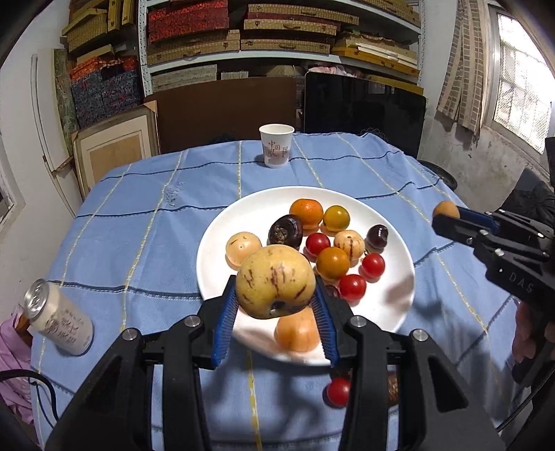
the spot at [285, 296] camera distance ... 9.5 centimetres
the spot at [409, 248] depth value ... 28.0 centimetres
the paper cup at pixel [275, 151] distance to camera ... 41.8 centimetres
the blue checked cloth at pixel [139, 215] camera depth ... 32.9 centimetres
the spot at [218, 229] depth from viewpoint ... 26.2 centimetres
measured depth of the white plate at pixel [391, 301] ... 20.2 centimetres
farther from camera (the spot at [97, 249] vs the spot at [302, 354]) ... the spot at [97, 249]
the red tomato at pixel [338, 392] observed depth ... 13.4 centimetres
